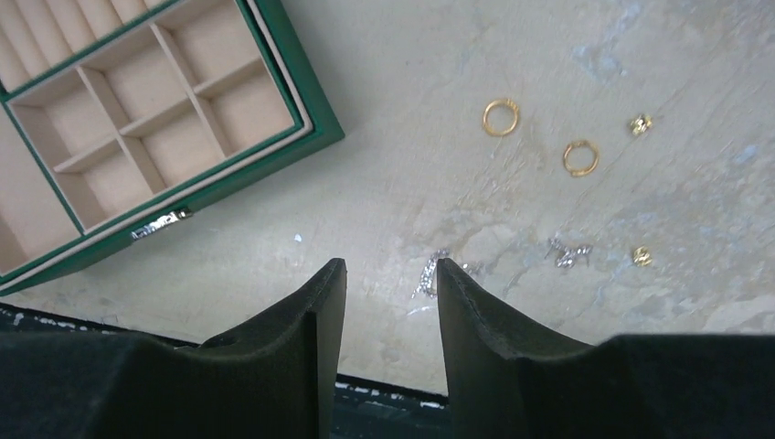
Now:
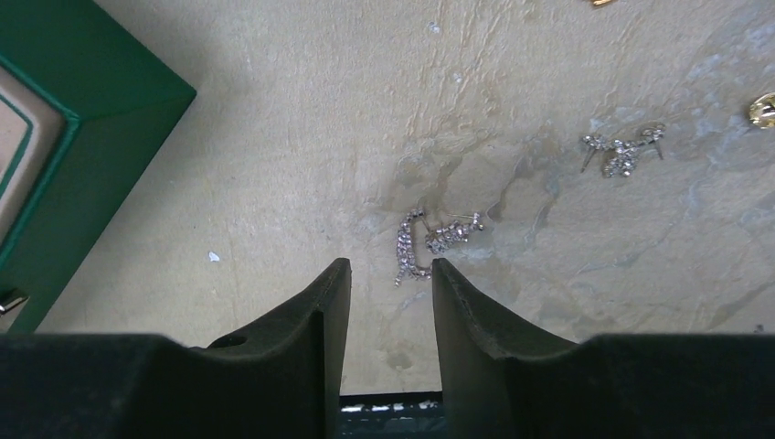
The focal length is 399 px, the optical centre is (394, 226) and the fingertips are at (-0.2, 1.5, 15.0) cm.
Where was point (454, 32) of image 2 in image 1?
[500, 161]
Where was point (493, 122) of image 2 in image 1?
[505, 214]
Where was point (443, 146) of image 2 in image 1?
[473, 218]
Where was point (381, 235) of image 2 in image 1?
[416, 259]
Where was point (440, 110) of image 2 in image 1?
[479, 197]
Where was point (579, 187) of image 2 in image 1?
[541, 267]
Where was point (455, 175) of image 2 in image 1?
[474, 237]
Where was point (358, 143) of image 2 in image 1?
[426, 199]
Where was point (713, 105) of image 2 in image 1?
[617, 245]
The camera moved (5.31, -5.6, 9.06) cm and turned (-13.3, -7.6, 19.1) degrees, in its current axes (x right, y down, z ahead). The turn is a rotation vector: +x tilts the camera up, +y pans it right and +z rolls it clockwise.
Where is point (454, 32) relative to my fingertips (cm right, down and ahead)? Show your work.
Match in image 1: (500, 161)
Lens distortion: small
Without the rotation = (500, 161) rotated by (13.3, 7.6, -19.1) degrees = (522, 11)
Disparity in x = 522 − 454 = 68 px
Pixels from centre = 522 − 394 = 128 px
Depth = (focal length × move right − pixels from centre × move ahead) ÷ disparity = (399 × 5.31 − 128 × 9.06) ÷ 68 = (2118.69 − 1159.68) ÷ 68 = 959.01 ÷ 68 = 14.1 cm
Right of the camera = (x − centre x) × depth ÷ focal length = (454 − 394) × 14.1 ÷ 399 = 2.1 cm
Down from the camera = (y − centre y) × depth ÷ focal length = (32 − 226) × 14.1 ÷ 399 = -6.9 cm
From the fingertips = (right, down, depth) − fingertips = (2.1, -6.9, 14.1) − (-0.2, 1.5, 15.0) = (2.3, -8.4, -0.9) cm
Between the fingers? no
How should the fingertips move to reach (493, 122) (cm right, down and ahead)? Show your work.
Match in image 1: (505, 214)
Lens distortion: small
Without the rotation = (505, 214) rotated by (13.3, 7.6, -19.1) degrees = (543, 68)
Disparity in y = 68 − 122 = -54 px
Pixels from centre = 68 − 226 = -158 px
Depth = (focal length × move down − pixels from centre × move ahead) ÷ disparity = (399 × (-5.6) − (-158) × 9.06) ÷ (-54) = (-2234.4 − (-1431.48)) ÷ (-54) = -802.92 ÷ (-54) = 14.9 cm
Right of the camera = (x − centre x) × depth ÷ focal length = (493 − 394) × 14.9 ÷ 399 = 3.7 cm
Down from the camera = (y − centre y) × depth ÷ focal length = (122 − 226) × 14.9 ÷ 399 = -3.9 cm
From the fingertips = (right, down, depth) − fingertips = (3.7, -3.9, 14.9) − (-0.2, 1.5, 15.0) = (3.9, -5.4, -0.1) cm
Between the fingers? no
